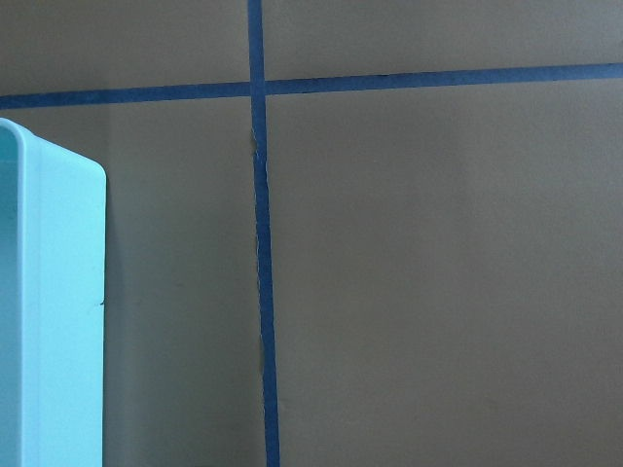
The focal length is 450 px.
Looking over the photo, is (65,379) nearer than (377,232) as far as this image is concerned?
Yes

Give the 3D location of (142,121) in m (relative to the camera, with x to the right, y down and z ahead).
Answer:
(-0.124, -0.081, 0.328)

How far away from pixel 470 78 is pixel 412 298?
162mm

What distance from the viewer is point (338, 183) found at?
324 millimetres

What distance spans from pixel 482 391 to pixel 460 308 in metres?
0.062

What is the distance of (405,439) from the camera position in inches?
12.84

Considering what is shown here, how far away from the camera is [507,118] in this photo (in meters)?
0.320

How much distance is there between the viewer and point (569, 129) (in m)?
0.319

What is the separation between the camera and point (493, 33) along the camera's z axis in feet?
1.047

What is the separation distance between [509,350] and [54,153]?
1.052 ft

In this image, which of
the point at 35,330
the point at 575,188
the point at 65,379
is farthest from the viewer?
the point at 575,188

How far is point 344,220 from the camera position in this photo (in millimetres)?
325

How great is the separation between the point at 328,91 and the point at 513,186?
0.148 meters

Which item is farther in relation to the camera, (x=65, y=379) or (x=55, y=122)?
(x=55, y=122)

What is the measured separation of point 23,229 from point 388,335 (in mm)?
236

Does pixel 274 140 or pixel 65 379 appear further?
pixel 274 140

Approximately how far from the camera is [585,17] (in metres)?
0.317

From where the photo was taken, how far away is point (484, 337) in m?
0.323

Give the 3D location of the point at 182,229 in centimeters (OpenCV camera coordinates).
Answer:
(-9.5, -0.2, 32.8)

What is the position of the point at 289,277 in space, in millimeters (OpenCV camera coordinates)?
(-17, 33, 327)

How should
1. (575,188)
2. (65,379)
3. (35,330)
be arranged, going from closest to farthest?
1. (35,330)
2. (65,379)
3. (575,188)

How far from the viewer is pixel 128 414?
1.088 feet

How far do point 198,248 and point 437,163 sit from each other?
183 millimetres
